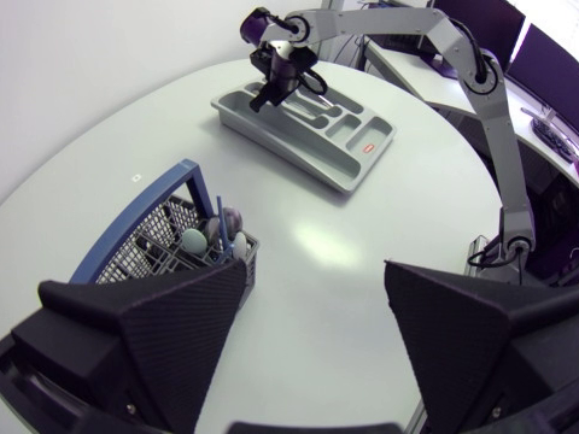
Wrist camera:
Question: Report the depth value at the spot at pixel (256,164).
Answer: 526 millimetres

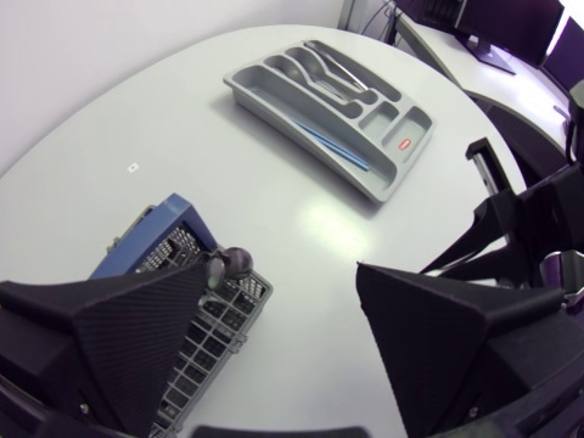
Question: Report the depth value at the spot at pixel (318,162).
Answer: 452 millimetres

